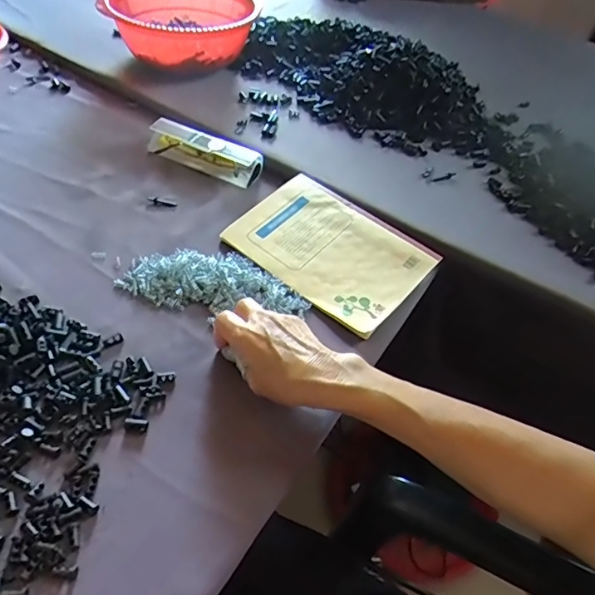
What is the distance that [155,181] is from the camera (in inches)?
24.77

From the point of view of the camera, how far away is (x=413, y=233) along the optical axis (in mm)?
578

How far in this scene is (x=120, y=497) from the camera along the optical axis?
14.35 inches

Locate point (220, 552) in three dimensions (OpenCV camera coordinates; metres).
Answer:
(-0.054, 0.179, 0.346)

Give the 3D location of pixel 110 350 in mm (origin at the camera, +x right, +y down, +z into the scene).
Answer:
(-171, 48, 452)

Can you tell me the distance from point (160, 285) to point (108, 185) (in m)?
0.201

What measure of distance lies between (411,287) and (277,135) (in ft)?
1.065

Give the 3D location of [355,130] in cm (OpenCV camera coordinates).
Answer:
(8.6, -24.9, 73.7)

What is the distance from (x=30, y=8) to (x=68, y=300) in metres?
0.786

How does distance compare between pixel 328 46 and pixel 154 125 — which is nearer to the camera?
pixel 154 125

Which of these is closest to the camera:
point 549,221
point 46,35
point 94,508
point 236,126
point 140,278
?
point 94,508

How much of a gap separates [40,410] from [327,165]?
0.460m

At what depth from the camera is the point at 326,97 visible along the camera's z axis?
77.6cm

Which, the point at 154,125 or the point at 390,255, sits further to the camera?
the point at 154,125

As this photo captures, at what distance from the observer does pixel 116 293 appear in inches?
19.72

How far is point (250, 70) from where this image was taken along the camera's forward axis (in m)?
0.834

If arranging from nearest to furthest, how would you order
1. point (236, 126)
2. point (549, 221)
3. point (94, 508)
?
point (94, 508), point (549, 221), point (236, 126)

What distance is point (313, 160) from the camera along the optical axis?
0.680m

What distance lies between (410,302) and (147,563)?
1.141 ft

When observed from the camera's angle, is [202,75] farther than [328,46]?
No

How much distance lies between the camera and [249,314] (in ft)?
1.429

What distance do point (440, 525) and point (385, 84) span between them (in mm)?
633

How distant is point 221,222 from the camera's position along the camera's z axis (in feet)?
1.912
